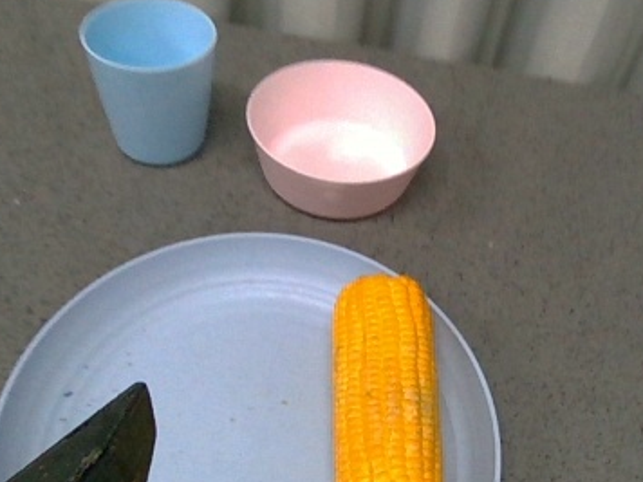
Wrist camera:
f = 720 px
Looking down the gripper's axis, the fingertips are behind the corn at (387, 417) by 15.0 centimetres.
